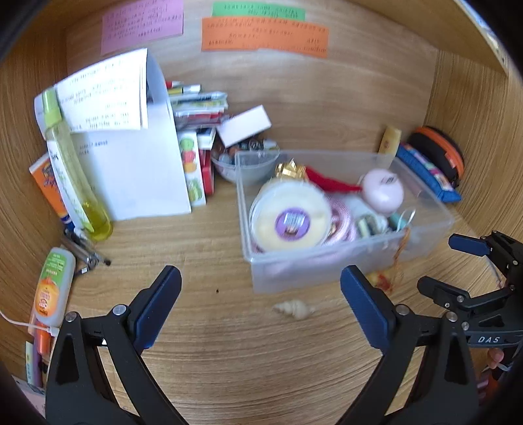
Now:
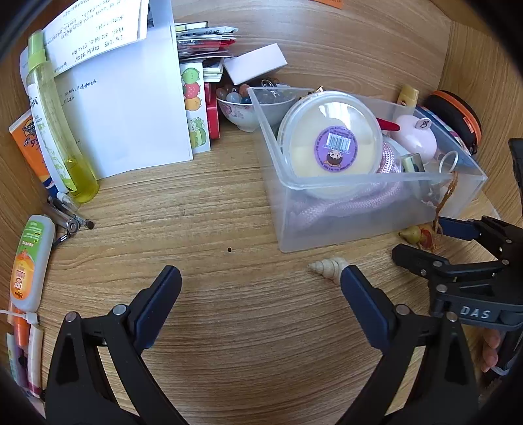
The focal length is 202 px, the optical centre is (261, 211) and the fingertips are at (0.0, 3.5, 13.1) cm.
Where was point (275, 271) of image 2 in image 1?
[249, 308]
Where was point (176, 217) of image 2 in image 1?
[178, 263]
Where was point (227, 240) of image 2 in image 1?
[216, 283]
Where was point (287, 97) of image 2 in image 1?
[270, 157]
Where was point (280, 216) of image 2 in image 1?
[252, 269]
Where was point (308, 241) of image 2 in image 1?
[276, 285]
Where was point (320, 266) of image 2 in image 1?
[282, 307]
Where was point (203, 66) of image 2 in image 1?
[197, 134]
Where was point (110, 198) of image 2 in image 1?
[123, 241]
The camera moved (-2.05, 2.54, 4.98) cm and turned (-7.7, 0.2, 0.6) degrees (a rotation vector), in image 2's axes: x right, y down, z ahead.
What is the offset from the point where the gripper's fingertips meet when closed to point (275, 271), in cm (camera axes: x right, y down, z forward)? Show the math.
In image 1: (249, 308)
Lens distortion: small
Without the rotation = (249, 308) rotated by (7.7, -0.2, -0.6) degrees = (250, 277)
Shift in x = 250 − 275 = -25 px
Pixels from centre = 250 − 261 = -11 px
Depth = (focal length × move right − pixels from centre × move ahead) / shift = (202 × (-2.05) − (-11) × 4.98) / (-25) = (-414.1 − (-54.78)) / (-25) = -359.32 / (-25) = 14.4 cm
Right of the camera = (x − centre x) × depth / focal length = (275 − 261) × 14.4 / 202 = 1.0 cm
Down from the camera = (y − centre y) × depth / focal length = (271 − 211) × 14.4 / 202 = 4.3 cm
Offset = (right, down, depth) − fingertips = (1.0, 4.3, 14.4) − (0.0, 3.5, 13.1) = (1.0, 0.8, 1.3) cm
If I closed now, would that point be between the fingertips? maybe
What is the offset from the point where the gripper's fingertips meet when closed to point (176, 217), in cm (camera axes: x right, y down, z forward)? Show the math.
In image 1: (178, 263)
Lens distortion: too large to triangulate
Estimated depth ≈ 16.4 cm
Right of the camera ≈ -7.3 cm
Down from the camera ≈ 0.5 cm
Offset = (right, down, depth) − fingertips = (-7.3, 0.5, 16.4) − (0.0, 3.5, 13.1) = (-7.3, -3.0, 3.3) cm
If I closed now, would that point be between the fingertips? no
